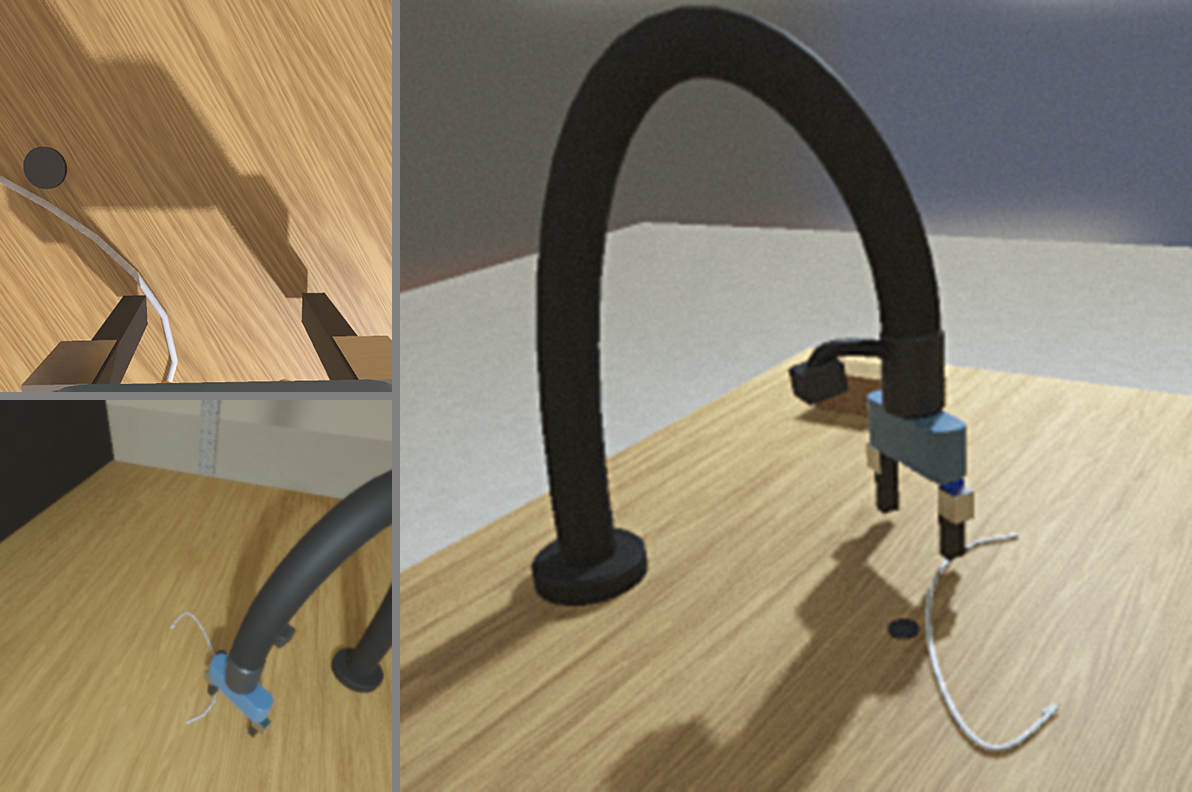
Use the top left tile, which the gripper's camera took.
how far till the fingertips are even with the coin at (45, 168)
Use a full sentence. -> The remaining forward travel before the fingers are even with the coin at (45, 168) is 1.1 centimetres.
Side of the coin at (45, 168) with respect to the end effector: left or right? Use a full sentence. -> To reach the coin at (45, 168), the hand has to go left.
